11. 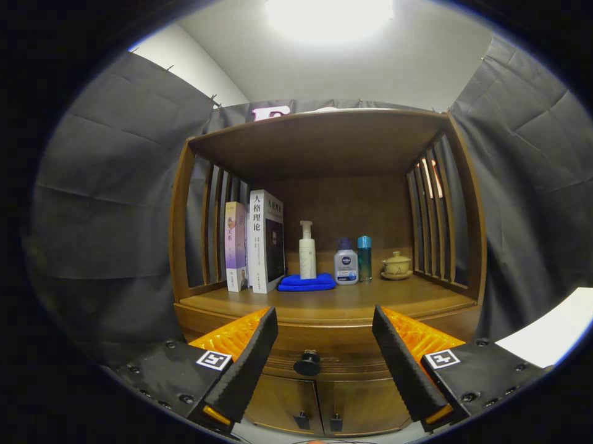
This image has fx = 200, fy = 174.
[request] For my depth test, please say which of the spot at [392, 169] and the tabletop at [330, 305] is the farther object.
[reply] The spot at [392, 169]
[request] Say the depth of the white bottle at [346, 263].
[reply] 48.4 centimeters
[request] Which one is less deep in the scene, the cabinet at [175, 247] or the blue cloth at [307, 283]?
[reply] The cabinet
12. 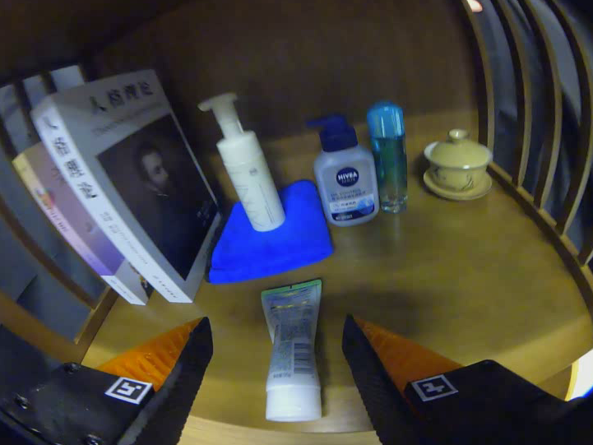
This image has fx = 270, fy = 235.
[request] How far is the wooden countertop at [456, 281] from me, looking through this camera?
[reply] 20.5 centimeters
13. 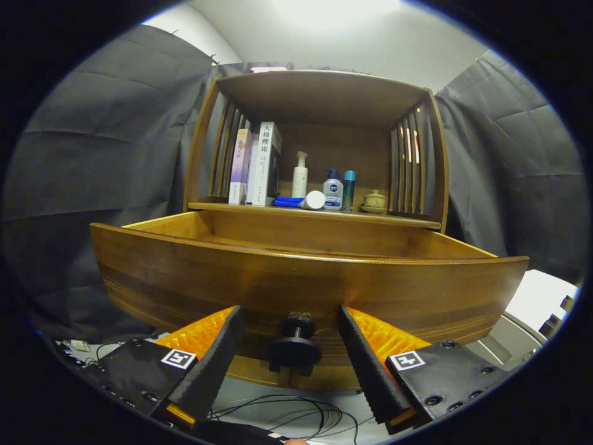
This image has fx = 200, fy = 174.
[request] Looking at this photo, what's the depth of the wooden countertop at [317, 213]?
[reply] 36.3 centimeters
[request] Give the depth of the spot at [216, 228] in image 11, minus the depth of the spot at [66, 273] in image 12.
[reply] 26.6 centimeters
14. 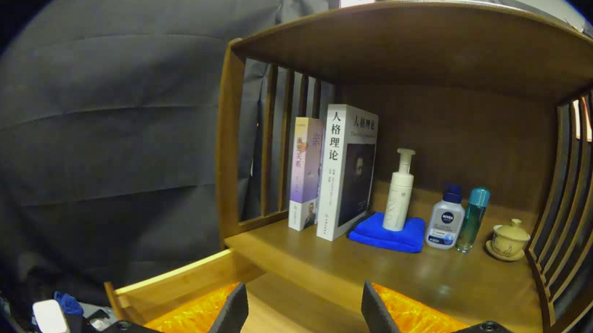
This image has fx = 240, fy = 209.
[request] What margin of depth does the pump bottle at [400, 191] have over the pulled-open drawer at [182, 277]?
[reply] 10.6 centimeters
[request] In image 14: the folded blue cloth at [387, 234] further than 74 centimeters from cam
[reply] No
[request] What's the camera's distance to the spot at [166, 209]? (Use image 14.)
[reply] 83.3 centimeters
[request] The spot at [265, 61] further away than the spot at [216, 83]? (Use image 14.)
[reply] No
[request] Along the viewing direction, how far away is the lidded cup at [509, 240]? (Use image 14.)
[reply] 27.0 centimeters
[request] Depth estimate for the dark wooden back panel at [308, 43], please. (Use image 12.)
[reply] 24.6 centimeters
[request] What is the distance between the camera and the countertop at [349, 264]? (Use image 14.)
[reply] 32.3 centimeters
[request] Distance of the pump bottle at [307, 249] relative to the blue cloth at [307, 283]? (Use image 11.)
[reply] 10.4 centimeters
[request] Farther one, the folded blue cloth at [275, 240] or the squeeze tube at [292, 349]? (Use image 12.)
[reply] The folded blue cloth
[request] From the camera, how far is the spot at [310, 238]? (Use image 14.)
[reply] 40.7 centimeters
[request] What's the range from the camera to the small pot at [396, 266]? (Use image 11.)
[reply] 46.3 centimeters
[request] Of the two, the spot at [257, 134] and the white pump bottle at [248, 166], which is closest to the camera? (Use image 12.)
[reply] The white pump bottle at [248, 166]
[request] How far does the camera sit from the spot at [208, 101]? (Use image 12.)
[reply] 21.9 centimeters
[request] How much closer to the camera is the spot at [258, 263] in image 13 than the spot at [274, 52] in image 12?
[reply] 12.2 centimeters
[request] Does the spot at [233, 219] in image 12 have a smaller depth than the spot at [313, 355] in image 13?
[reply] No
